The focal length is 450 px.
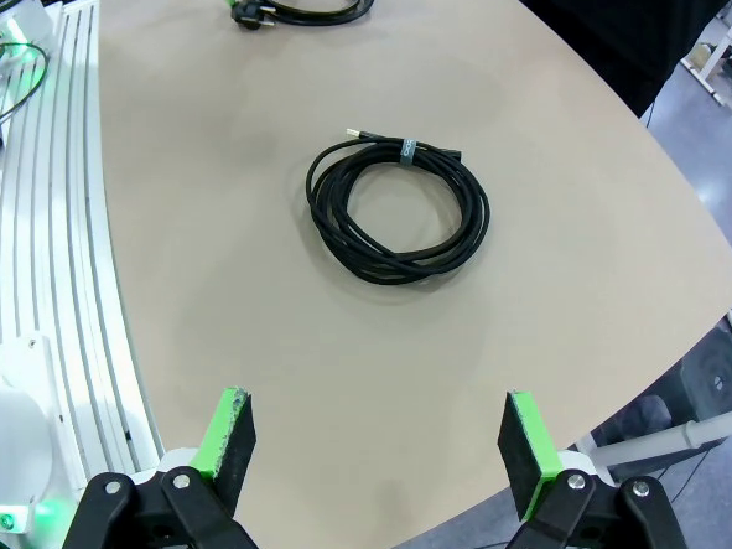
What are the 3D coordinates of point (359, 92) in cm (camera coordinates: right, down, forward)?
(-0.6, -18.3, 42.5)

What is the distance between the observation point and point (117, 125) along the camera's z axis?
0.378 metres

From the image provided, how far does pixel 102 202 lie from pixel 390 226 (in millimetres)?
390

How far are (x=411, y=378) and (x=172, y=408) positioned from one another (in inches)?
6.52

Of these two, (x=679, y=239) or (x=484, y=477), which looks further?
(x=679, y=239)

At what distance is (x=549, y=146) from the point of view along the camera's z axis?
422 mm

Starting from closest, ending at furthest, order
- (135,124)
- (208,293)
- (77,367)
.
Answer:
1. (208,293)
2. (135,124)
3. (77,367)

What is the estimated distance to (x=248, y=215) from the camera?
1.136 ft

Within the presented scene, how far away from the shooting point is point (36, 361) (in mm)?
392

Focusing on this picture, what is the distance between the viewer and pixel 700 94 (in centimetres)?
221.0

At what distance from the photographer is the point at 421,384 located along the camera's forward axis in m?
0.301

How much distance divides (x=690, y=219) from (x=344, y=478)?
44.8 cm

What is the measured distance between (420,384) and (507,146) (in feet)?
0.825

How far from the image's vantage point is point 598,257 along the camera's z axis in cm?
36.8

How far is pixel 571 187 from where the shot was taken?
0.400 m

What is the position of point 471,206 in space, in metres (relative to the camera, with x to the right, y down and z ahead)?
(0.085, -0.055, 0.350)

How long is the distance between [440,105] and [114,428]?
1.537 ft

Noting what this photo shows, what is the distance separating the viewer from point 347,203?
1.185 ft

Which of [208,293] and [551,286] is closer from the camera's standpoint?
[208,293]

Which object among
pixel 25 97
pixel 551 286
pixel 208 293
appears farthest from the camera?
pixel 25 97

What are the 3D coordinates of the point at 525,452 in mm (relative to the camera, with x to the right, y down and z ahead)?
(42, 47, 106)

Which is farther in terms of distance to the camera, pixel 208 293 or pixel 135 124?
pixel 135 124

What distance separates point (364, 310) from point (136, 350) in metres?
0.168
